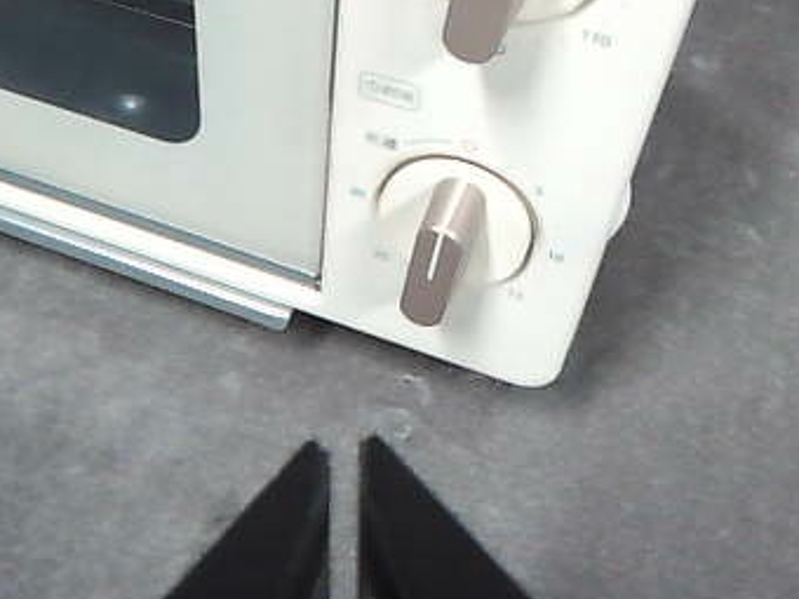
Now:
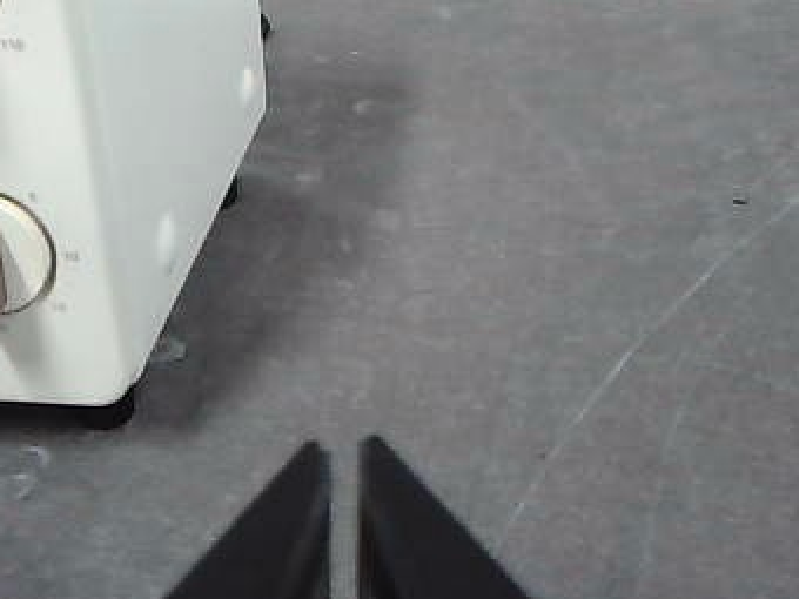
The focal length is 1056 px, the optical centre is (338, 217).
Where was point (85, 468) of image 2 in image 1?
[469, 420]
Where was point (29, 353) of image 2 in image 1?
[462, 320]
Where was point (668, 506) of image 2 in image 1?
out of view
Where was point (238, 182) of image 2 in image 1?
hidden
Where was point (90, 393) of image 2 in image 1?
[517, 373]
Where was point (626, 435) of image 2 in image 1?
out of view
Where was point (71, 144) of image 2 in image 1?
[616, 155]
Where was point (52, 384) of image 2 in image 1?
[476, 351]
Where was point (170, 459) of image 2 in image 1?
[560, 433]
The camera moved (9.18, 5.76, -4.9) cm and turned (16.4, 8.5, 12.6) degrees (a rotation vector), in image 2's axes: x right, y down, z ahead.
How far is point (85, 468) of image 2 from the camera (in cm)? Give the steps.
Match in image 1: (469, 420)
Lens distortion: small
With the camera's turn undone = (469, 420) rotated by (-16.4, -8.5, -12.6) degrees = (397, 735)
Shift in x = 397 - 85 = 312 px
Pixels from centre = 397 - 338 = 59 px
Depth = (focal length × move right - pixels from centre × move ahead) / shift = (1056 × 9.18 - 59 × (-4.9)) / 312 = (9694.08 - (-289.1)) / 312 = 9983.18 / 312 = 32.0 cm
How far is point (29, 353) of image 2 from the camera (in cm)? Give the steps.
Match in image 1: (462, 320)
Lens distortion: small
With the camera's turn undone = (462, 320) rotated by (-16.4, -8.5, -12.6) degrees = (363, 624)
Shift in x = 363 - 29 = 334 px
Pixels from centre = 363 - 338 = 25 px
Depth = (focal length × move right - pixels from centre × move ahead) / shift = (1056 × 9.18 - 25 × (-4.9)) / 334 = (9694.08 - (-122.5)) / 334 = 9816.58 / 334 = 29.4 cm
